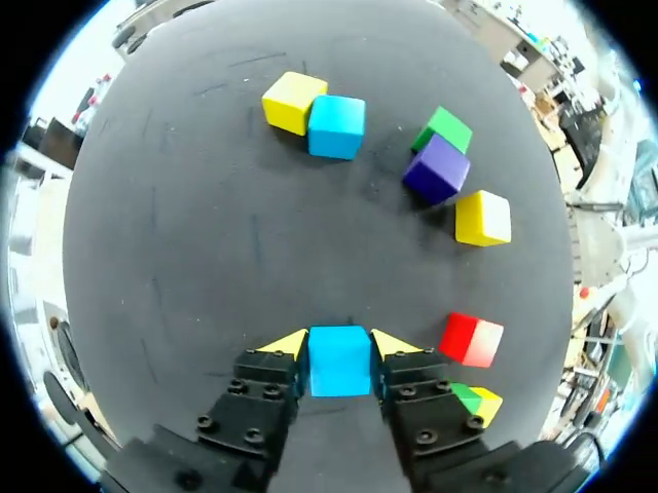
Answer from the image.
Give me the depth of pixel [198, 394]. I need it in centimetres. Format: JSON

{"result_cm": 10.9}

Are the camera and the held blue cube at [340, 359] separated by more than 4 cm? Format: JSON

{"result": true}

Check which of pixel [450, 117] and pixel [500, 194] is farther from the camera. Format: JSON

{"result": "pixel [500, 194]"}

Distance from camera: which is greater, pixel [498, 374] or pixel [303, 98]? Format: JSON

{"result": "pixel [498, 374]"}

